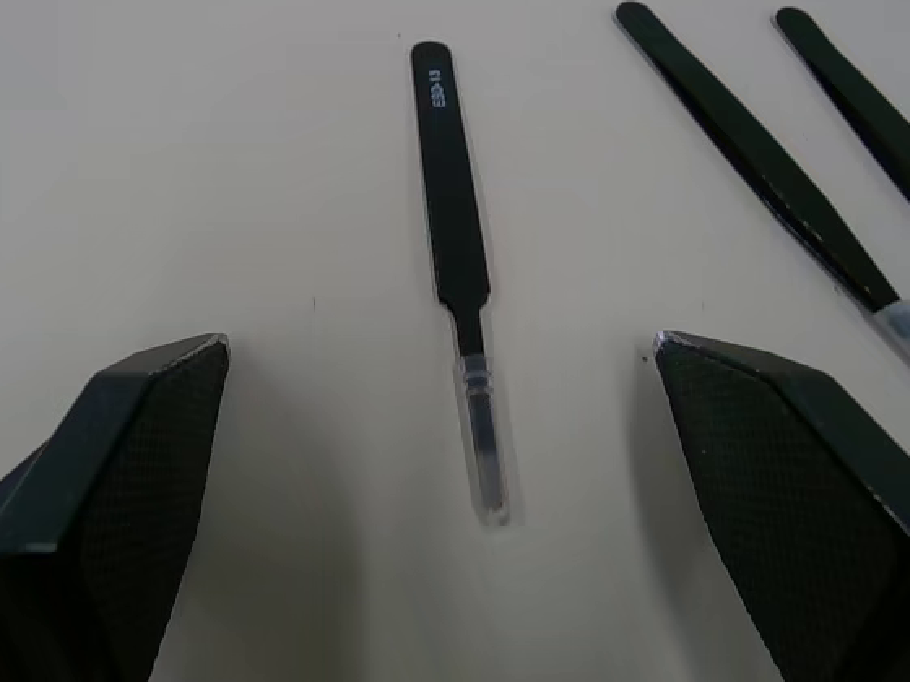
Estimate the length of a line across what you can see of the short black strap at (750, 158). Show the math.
Physical size: about 1.0 cm
Edges: (737, 170), (774, 138)
Apparent size = sqrt((774 - 737)^2 + (170 - 138)^2) = 49 px
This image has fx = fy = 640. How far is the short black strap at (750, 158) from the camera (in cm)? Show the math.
Depth = focal length * physical size / apparent size = 640 * 1.0 / 49 = 13.1 cm
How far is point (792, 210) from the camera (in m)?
0.121
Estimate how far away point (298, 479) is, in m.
0.094
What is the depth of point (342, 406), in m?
0.099
